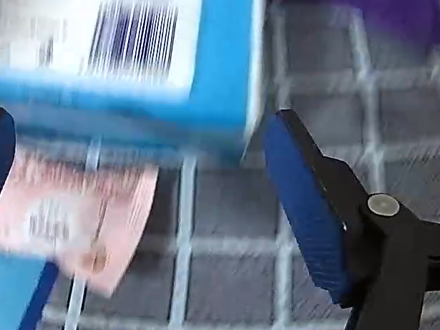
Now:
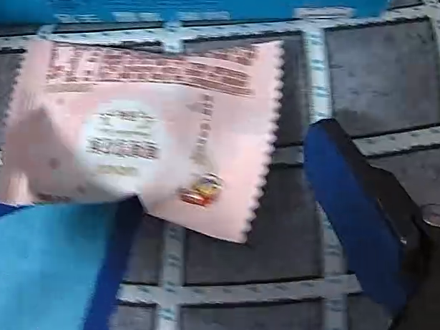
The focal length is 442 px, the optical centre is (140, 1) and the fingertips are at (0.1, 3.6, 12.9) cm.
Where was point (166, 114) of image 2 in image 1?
[78, 210]
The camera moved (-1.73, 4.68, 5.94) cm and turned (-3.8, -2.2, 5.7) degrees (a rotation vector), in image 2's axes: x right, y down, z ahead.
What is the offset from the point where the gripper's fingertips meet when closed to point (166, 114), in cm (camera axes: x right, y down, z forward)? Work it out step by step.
In image 1: (78, 210)
Lens distortion: too large to triangulate
Depth by eye ≈ 10.8 cm
Right of the camera = (x − centre x) × depth ÷ focal length = (166 − 140) × 10.8 ÷ 442 = 0.6 cm
Down from the camera = (y − centre y) × depth ÷ focal length = (114 − 1) × 10.8 ÷ 442 = 2.8 cm
Offset = (right, down, depth) − fingertips = (0.6, 2.8, 10.8) − (0.1, 3.6, 12.9) = (0.5, -0.8, -2.1) cm
Between the fingers? maybe
